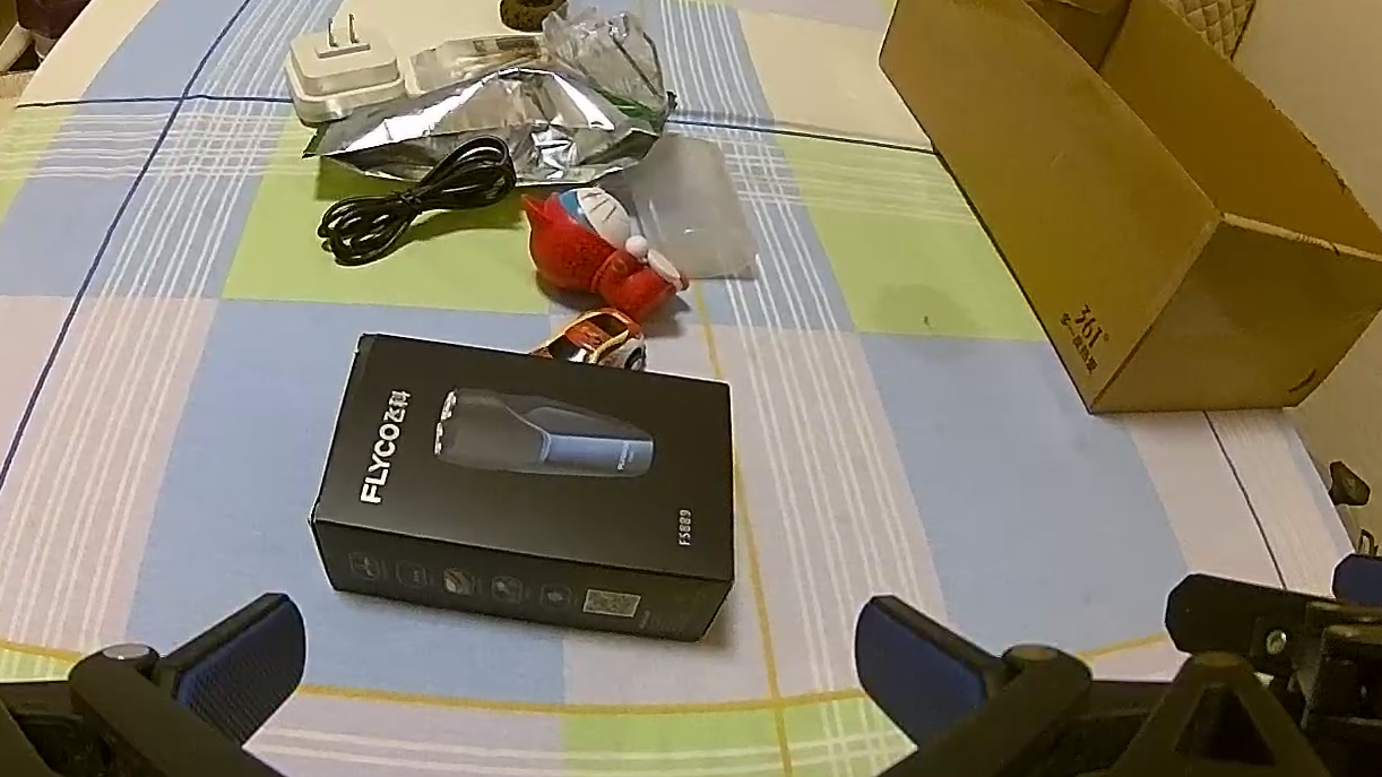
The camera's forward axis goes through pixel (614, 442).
Where is the white plug adapter located with respect to the camera? Answer as x, y, z in cm, with axes x right, y down, z forward.
Answer: (-13.3, -18.0, 43.1)
so where's the silver foil pouch relative to the camera? x, y, z please, in cm, axes x right, y down, z forward.
Answer: (-4.4, -13.7, 40.0)
